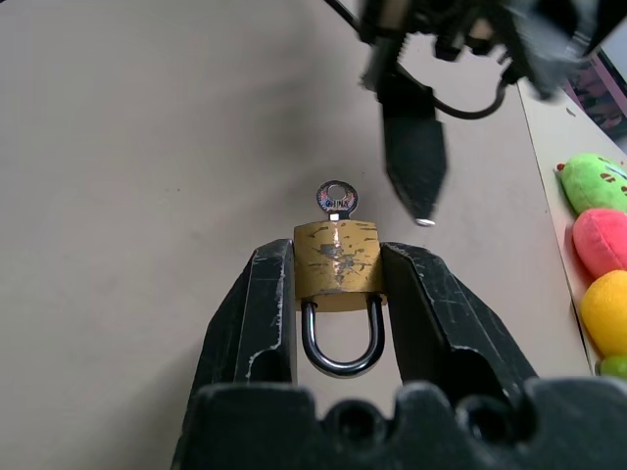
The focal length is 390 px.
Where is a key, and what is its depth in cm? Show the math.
Location: (335, 198)
Edges: (316, 200), (358, 200)
Size in pixels = 358 − 316 = 42 px
Actual size ≈ 1.3 cm
Distance = focal length × actual size ÷ size in pixels = 390 × 1.3 ÷ 42 = 12.1 cm
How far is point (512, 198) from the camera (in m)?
0.34
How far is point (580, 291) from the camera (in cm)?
33.0
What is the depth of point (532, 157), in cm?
42.2
